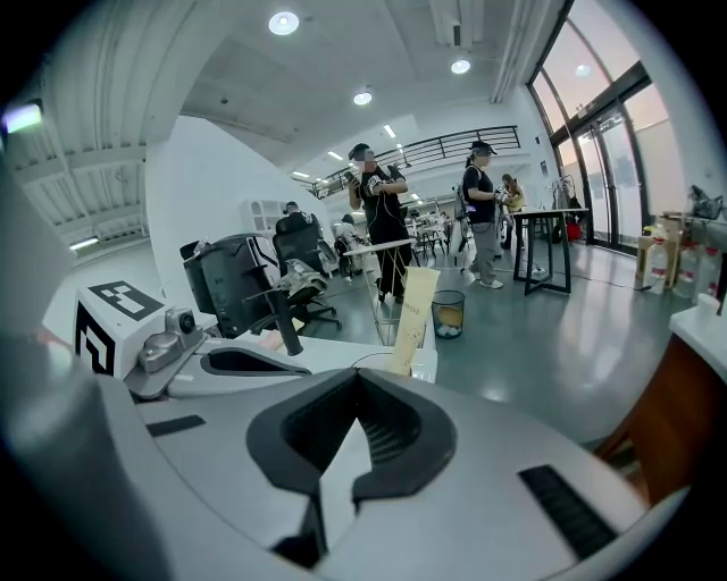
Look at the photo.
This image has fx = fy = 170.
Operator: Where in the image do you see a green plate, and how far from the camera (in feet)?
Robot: I can't answer that: there isn't a green plate in the photo.
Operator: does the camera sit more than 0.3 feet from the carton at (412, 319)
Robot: yes
